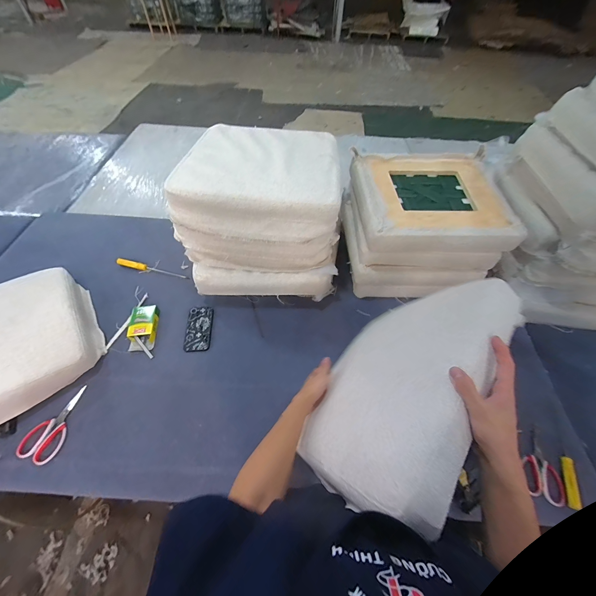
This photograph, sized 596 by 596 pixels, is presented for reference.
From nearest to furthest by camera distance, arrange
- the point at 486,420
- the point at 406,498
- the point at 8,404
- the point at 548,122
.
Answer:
1. the point at 406,498
2. the point at 486,420
3. the point at 8,404
4. the point at 548,122

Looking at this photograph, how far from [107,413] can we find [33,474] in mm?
187

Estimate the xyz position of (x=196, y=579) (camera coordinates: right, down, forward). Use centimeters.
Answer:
(-8.2, 22.9, 21.3)

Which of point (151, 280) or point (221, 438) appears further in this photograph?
point (151, 280)

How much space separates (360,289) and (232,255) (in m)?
0.46

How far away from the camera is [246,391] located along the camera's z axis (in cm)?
78.8

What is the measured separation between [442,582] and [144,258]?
1.20m

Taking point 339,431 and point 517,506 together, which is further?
point 339,431

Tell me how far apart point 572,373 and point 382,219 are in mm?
782

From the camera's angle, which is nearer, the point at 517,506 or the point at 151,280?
the point at 517,506

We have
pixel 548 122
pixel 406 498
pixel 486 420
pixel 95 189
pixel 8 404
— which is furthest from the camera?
pixel 95 189

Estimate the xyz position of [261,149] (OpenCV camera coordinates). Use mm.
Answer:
(-114, -460, 816)

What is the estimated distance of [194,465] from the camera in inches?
25.88

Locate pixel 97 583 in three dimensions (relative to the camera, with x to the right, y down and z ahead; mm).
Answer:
(-823, 1169, 1077)

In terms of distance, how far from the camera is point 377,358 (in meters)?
0.61

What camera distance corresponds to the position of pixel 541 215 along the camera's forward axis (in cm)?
87.2

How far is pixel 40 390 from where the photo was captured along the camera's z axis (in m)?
0.68

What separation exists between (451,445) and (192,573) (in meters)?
0.32

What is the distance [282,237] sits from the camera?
746 millimetres

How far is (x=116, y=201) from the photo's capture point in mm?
1492

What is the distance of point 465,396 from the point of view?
36.2 cm

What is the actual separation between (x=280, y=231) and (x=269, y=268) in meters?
0.17

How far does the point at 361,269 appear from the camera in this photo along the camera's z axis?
0.87m
